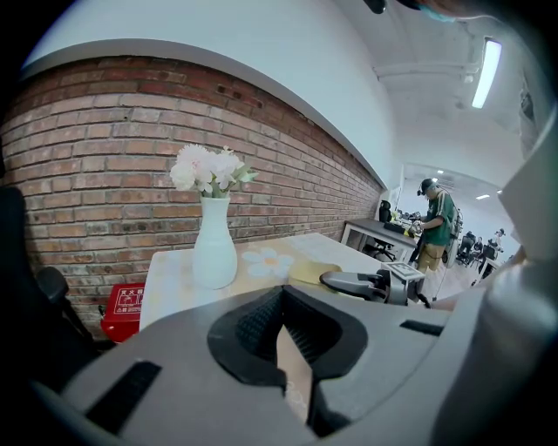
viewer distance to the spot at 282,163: 71.0 cm
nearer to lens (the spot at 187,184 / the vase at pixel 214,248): the spot at 187,184
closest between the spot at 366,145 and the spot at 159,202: the spot at 159,202
